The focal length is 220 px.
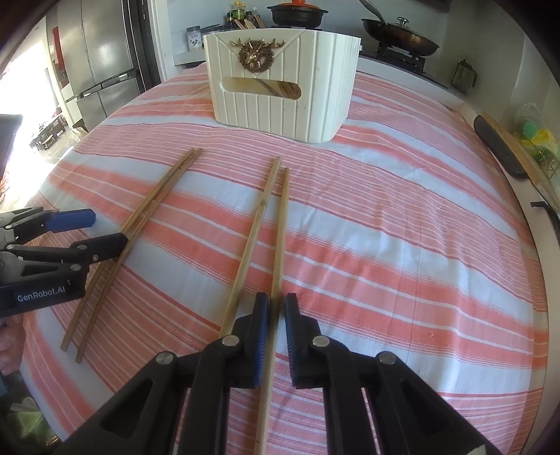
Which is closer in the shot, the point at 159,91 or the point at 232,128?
the point at 232,128

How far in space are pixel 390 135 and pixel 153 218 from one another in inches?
11.39

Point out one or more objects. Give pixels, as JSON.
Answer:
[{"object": "fridge", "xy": [102, 60]}]

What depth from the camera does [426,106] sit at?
350 mm

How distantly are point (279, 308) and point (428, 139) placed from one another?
32.3 centimetres

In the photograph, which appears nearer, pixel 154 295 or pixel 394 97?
pixel 154 295

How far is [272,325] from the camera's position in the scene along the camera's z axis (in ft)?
0.381

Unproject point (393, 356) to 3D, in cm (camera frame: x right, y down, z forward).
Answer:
(4.4, 4.3, 6.3)

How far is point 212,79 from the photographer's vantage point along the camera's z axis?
0.188m

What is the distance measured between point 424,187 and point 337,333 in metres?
0.178

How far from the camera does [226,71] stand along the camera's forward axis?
0.173m

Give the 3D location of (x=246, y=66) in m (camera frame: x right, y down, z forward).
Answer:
(-0.030, -0.174, 0.159)

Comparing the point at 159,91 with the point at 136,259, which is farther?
the point at 159,91

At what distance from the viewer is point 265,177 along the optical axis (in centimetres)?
18.3

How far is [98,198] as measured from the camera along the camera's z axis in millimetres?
175

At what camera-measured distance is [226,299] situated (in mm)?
126

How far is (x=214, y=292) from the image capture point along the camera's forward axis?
128 millimetres

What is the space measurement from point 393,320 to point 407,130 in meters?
0.280
